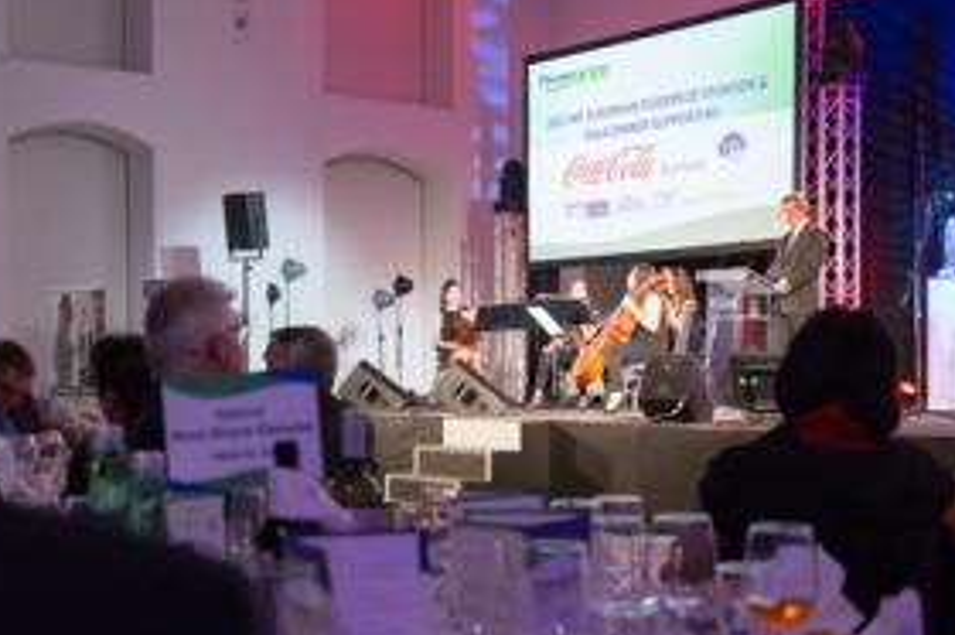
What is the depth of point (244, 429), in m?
2.078
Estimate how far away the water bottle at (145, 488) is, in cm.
250.6
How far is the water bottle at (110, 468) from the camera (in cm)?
263.7
